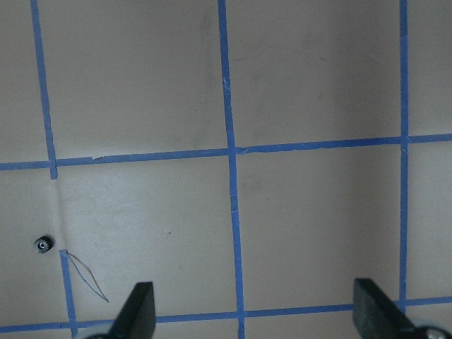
Find the left/right offset of the toothed gear relative to the tips of the gripper. [cm]
Answer: Left: 26.8 cm.
Is the toothed gear still farther away than 20 cm along the line the tool tip is pointing?
Answer: Yes.
